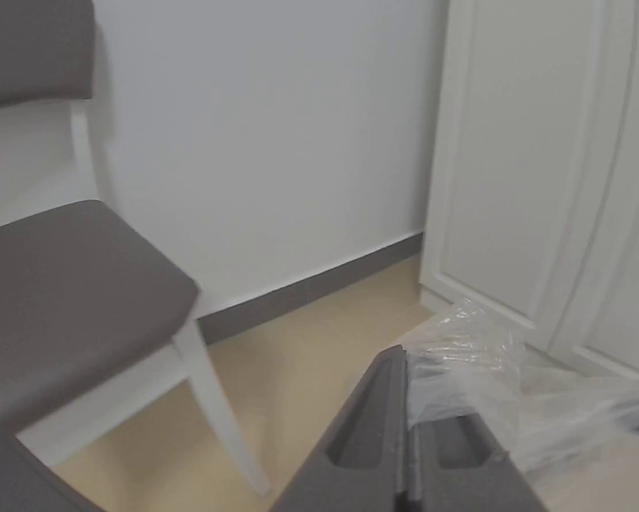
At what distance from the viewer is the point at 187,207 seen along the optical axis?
62.2 centimetres

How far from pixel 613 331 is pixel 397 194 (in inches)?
28.77

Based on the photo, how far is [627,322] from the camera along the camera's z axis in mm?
369

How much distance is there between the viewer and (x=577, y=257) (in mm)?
426

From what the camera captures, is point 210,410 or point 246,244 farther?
point 246,244

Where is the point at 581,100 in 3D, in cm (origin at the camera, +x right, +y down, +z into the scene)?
(43.2, -25.4, 32.4)

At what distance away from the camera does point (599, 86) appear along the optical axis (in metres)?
0.288

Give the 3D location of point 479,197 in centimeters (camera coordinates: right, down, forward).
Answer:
(34.7, -12.2, 57.9)

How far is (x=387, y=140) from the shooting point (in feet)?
2.708

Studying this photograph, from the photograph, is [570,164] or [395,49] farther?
[395,49]

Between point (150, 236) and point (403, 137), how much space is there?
2.403ft

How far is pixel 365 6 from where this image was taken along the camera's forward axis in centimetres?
58.3

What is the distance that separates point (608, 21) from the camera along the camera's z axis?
0.742ft

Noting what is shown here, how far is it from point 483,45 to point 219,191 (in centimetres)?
64.1

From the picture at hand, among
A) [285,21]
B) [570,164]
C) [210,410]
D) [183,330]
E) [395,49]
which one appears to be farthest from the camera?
[395,49]

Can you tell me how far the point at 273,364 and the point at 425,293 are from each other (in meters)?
0.462

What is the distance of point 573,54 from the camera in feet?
0.990

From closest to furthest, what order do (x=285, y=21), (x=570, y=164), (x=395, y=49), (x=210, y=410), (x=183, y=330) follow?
(x=183, y=330) → (x=210, y=410) → (x=570, y=164) → (x=285, y=21) → (x=395, y=49)

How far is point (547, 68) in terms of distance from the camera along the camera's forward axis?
0.353 metres

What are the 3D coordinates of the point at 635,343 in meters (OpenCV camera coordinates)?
(0.576, 0.209, 0.362)

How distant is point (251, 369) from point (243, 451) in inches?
12.98

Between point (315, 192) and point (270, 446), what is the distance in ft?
1.904

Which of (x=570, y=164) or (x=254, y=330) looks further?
(x=254, y=330)
